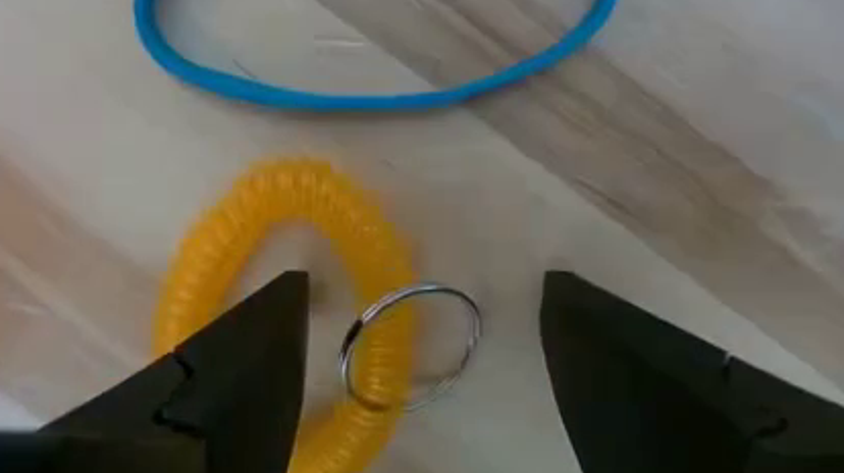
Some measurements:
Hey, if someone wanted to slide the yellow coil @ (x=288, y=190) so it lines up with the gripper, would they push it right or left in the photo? right
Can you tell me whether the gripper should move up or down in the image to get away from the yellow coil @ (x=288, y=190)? down
